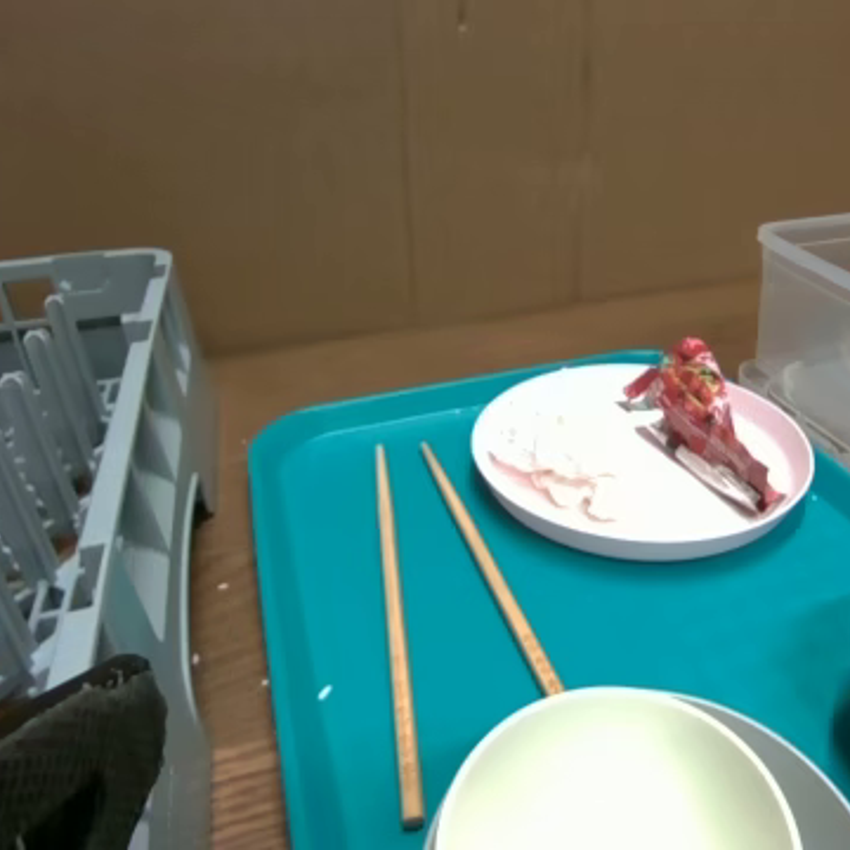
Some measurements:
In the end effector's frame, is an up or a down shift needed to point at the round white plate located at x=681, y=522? down
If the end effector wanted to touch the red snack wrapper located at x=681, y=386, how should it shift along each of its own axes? 8.7 centimetres right / 10.7 centimetres down / 35.0 centimetres forward
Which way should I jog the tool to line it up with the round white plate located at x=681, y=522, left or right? right
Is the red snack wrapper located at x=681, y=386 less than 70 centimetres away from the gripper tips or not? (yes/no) yes
